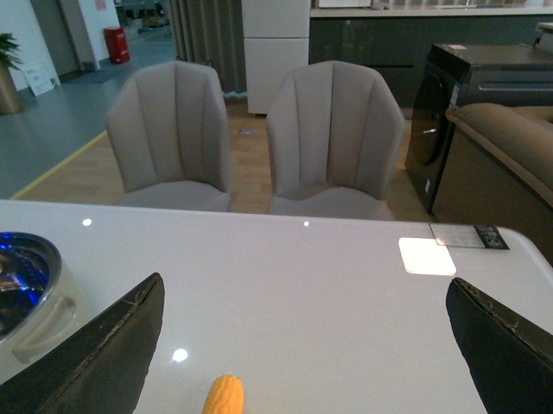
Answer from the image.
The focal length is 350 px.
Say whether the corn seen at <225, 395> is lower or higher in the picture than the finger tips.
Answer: lower
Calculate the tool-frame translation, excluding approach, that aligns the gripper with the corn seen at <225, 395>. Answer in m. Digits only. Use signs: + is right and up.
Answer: [-0.065, -0.291]
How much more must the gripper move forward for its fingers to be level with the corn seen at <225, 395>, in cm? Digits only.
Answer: 14.6
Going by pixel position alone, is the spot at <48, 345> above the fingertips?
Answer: no
